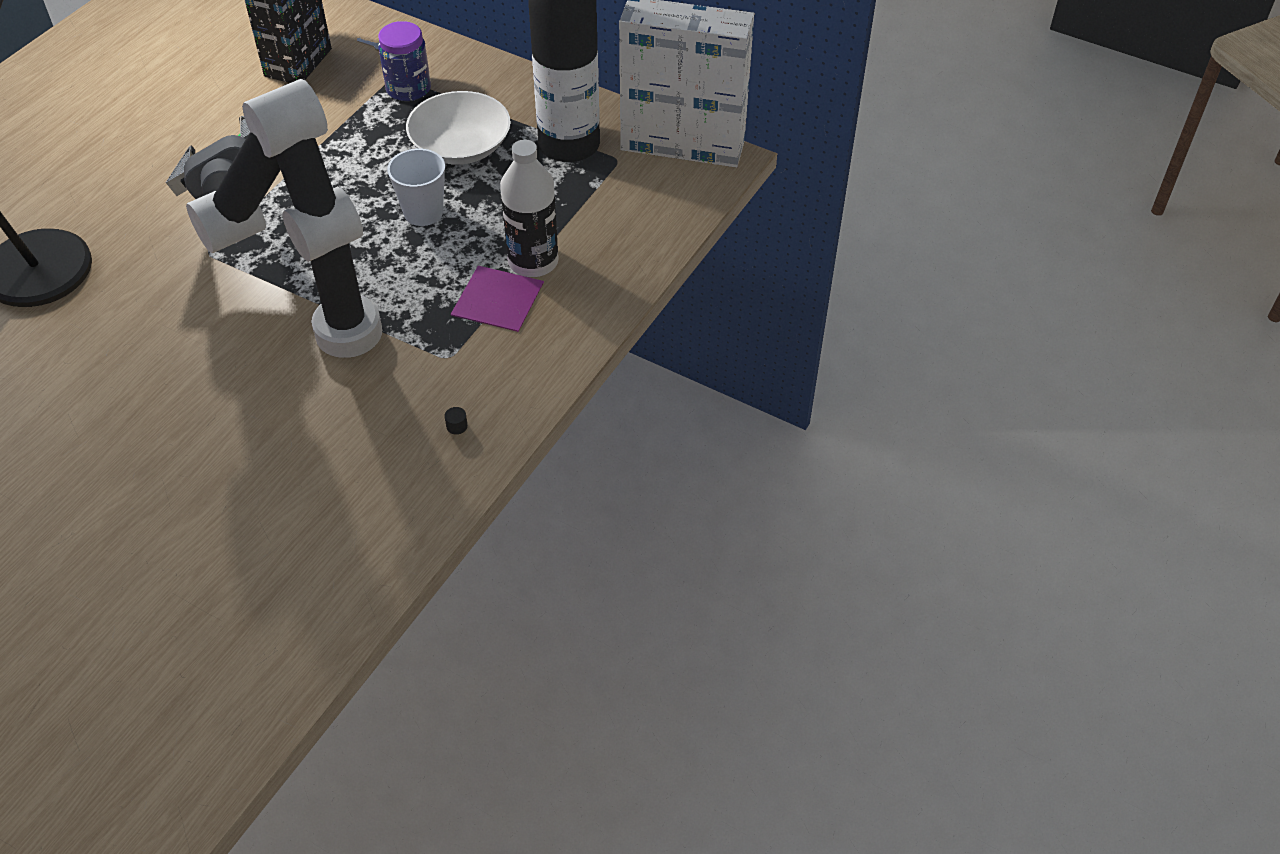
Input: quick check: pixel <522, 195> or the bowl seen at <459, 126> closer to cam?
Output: Looking at pixel <522, 195> and the bowl seen at <459, 126>, what sits nearer the lens is pixel <522, 195>.
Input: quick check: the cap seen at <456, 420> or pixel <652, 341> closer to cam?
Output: Looking at the cap seen at <456, 420> and pixel <652, 341>, what sits nearer the lens is the cap seen at <456, 420>.
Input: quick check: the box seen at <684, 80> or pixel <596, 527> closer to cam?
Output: Looking at the box seen at <684, 80> and pixel <596, 527>, what sits nearer the lens is the box seen at <684, 80>.
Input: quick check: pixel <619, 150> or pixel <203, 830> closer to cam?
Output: Looking at pixel <619, 150> and pixel <203, 830>, what sits nearer the lens is pixel <203, 830>.
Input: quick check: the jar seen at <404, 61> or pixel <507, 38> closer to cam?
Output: Looking at the jar seen at <404, 61> and pixel <507, 38>, what sits nearer the lens is the jar seen at <404, 61>.
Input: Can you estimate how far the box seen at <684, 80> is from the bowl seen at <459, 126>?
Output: The Euclidean distance from the bowl seen at <459, 126> to the box seen at <684, 80> measures 0.35 meters.
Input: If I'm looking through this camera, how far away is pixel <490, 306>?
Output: Measured from the camera, pixel <490, 306> is 1.76 meters away.
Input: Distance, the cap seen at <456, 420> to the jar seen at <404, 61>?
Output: The distance from the cap seen at <456, 420> to the jar seen at <404, 61> is 0.63 meters.
